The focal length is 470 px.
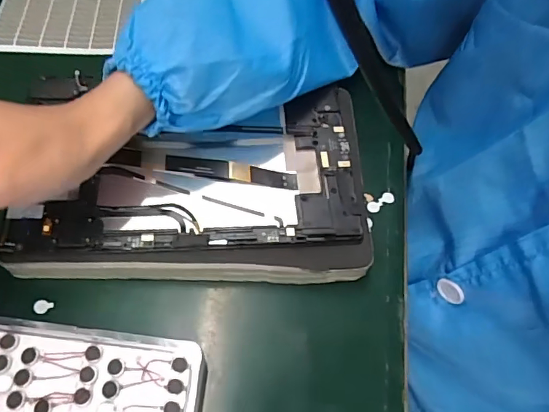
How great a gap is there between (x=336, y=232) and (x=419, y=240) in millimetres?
87

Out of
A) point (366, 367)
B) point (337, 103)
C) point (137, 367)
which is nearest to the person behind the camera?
point (137, 367)

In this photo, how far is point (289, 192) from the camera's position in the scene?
0.331 meters

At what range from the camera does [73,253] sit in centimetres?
29.7

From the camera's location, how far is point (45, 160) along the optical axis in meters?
0.236

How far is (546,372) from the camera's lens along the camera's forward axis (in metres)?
0.277

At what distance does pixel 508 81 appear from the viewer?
30.4cm

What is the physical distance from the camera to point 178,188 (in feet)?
1.070

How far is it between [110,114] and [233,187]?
0.099 meters

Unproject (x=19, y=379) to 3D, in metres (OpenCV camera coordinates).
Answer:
(-0.145, 0.099, 0.258)

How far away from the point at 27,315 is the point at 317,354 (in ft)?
0.628

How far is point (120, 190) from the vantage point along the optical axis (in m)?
0.320

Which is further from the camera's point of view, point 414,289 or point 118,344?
point 414,289

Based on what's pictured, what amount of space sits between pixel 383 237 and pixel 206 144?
0.149 metres

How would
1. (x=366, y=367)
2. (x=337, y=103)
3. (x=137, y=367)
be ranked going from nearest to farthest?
(x=137, y=367)
(x=366, y=367)
(x=337, y=103)

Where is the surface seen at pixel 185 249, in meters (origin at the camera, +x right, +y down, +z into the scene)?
(-0.059, 0.029, 0.306)

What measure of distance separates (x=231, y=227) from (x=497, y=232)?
16.8 cm

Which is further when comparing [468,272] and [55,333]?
[468,272]

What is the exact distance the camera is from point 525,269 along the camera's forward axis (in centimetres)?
27.1

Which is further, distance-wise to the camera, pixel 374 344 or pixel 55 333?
pixel 374 344

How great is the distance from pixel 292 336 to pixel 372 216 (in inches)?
4.29

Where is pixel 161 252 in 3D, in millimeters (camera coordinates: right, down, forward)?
(-75, 31, 304)

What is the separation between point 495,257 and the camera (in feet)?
0.959
